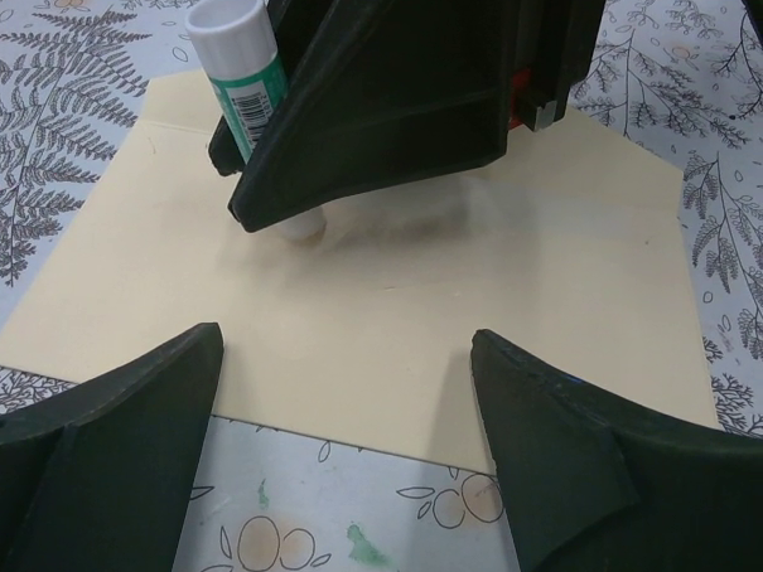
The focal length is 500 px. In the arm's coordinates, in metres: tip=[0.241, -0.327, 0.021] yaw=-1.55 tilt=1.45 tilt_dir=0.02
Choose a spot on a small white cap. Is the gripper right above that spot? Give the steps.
Small white cap: pixel (228, 27)
Where the gripper would land: (343, 348)
Error right in the picture ≈ -0.030 m
Error up in the picture ≈ 0.042 m
Picture right, in the arm's axes = (cos(yaw), sin(yaw)) = (cos(-1.55), sin(-1.55)) = (0.021, -1.000)
Picture up, in the arm's axes = (-sin(yaw), cos(yaw)) = (1.000, 0.021)
Move = error right × picture right + error up × picture up = -0.030 × (0.021, -1.000) + 0.042 × (1.000, 0.021) = (0.041, 0.031) m
Goal = tip + move = (0.241, -0.327) + (0.041, 0.031) = (0.282, -0.296) m
Distance to move = √(0.041² + 0.031²) = 0.051 m
Lined up (within 0.02 m)? 0.051 ≥ 0.02, so no
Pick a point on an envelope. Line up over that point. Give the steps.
Envelope: pixel (551, 247)
Where the gripper would land: (343, 348)
Error right in the picture ≈ 0.075 m
Error up in the picture ≈ 0.042 m
Picture right, in the arm's axes = (cos(yaw), sin(yaw)) = (cos(-1.55), sin(-1.55)) = (0.021, -1.000)
Picture up, in the arm's axes = (-sin(yaw), cos(yaw)) = (1.000, 0.021)
Move = error right × picture right + error up × picture up = 0.075 × (0.021, -1.000) + 0.042 × (1.000, 0.021) = (0.044, -0.074) m
Goal = tip + move = (0.241, -0.327) + (0.044, -0.074) = (0.285, -0.401) m
Distance to move = √(0.044² + (-0.074)²) = 0.086 m
Lined up to begin with (within 0.02 m)? 0.086 ≥ 0.02, so no
